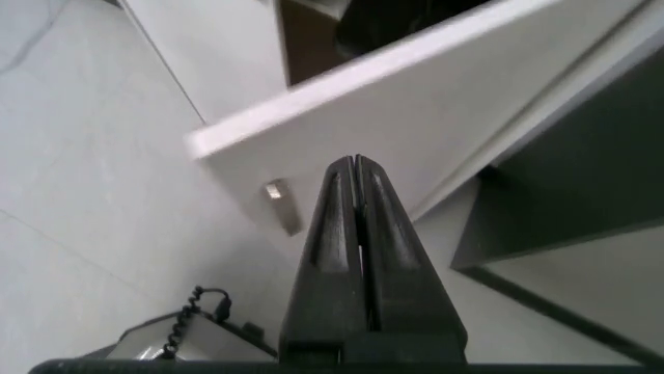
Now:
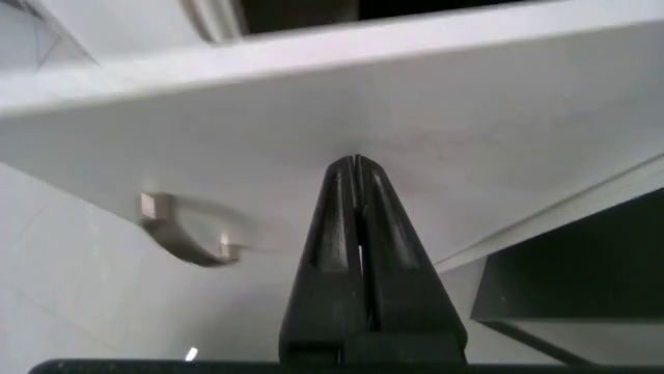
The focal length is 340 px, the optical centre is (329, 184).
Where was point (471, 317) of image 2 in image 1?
[451, 266]
